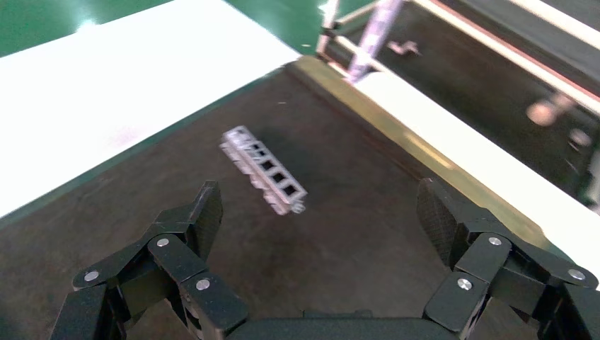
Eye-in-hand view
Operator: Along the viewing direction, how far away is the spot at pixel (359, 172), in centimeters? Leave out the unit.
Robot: 42.2
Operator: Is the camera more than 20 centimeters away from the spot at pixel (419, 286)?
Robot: yep
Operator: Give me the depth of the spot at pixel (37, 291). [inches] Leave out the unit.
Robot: 11.2
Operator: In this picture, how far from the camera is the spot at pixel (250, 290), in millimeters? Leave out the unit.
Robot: 320
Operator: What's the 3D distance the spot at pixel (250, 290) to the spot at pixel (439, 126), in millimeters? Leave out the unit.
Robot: 424
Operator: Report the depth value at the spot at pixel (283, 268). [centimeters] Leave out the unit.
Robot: 33.8
